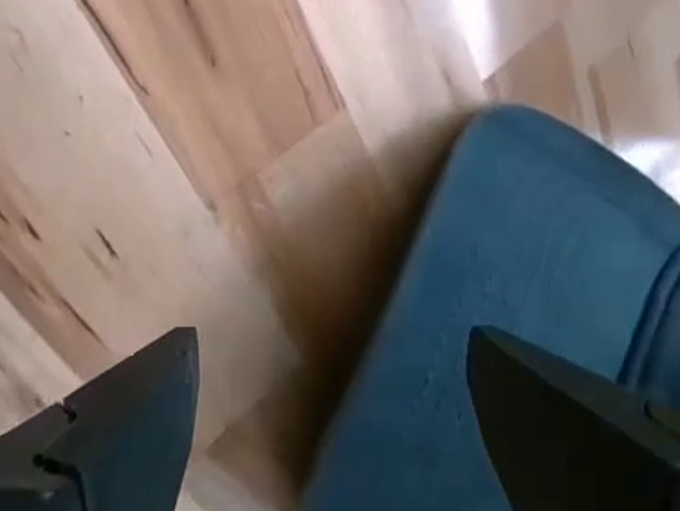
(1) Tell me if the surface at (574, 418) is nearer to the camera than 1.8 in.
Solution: no
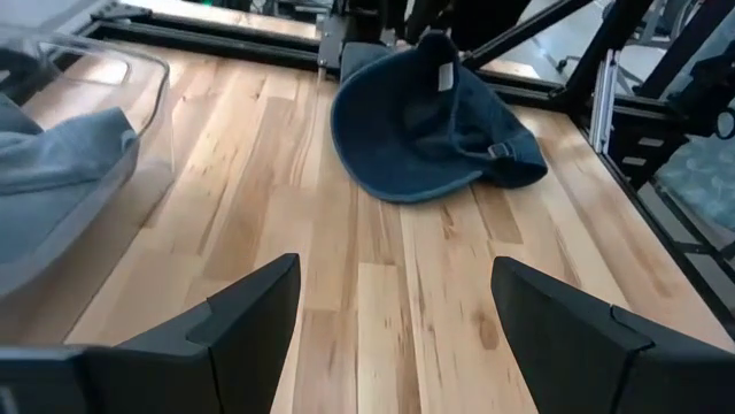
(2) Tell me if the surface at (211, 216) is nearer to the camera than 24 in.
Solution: yes
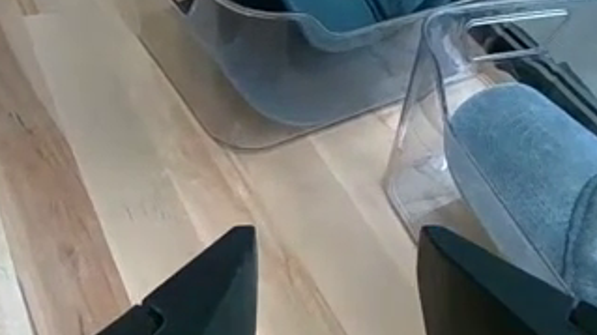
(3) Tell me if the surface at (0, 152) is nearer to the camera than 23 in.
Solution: yes
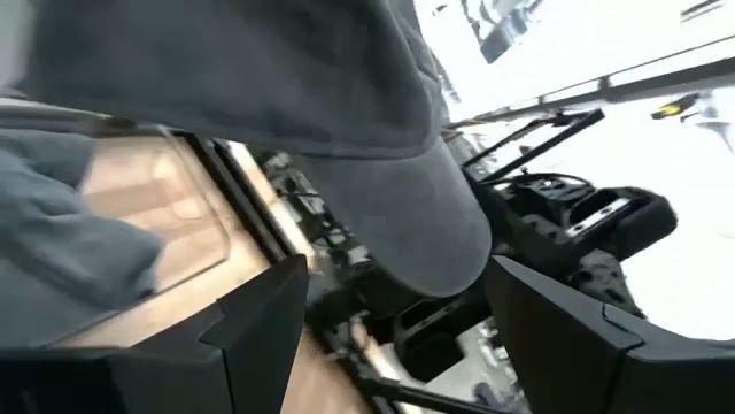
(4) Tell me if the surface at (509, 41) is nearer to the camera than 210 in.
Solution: yes
